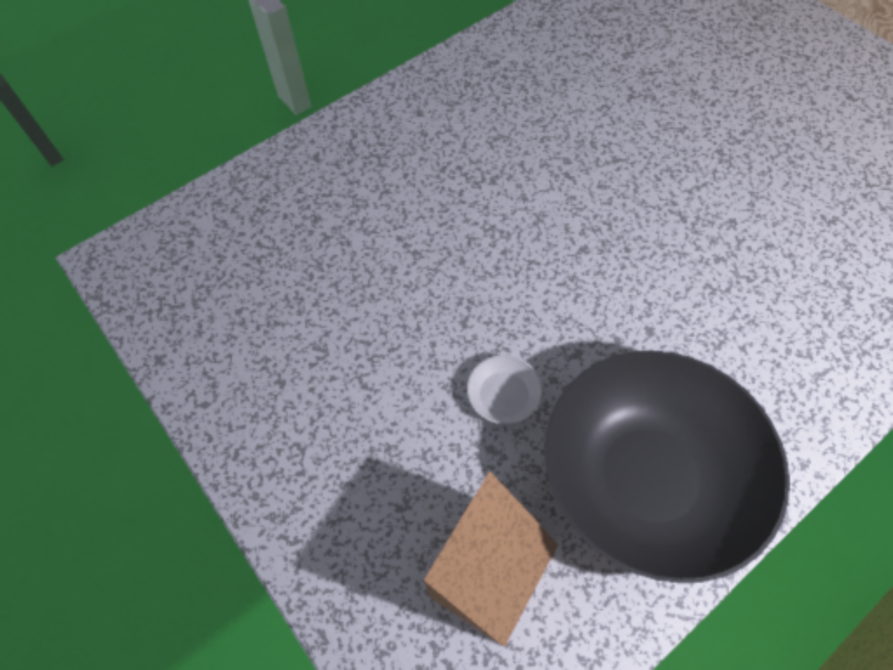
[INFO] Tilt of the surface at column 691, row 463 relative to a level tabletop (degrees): 2
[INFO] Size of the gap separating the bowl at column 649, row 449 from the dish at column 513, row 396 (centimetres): 2.8
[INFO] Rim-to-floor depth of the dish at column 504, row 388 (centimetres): 1.0
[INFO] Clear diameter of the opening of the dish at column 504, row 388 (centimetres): 5.8
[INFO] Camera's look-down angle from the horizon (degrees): 61
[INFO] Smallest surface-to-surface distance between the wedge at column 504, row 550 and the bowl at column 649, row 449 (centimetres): 2.2
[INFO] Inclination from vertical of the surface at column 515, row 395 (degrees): 90
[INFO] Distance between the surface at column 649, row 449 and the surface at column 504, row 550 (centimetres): 14.7
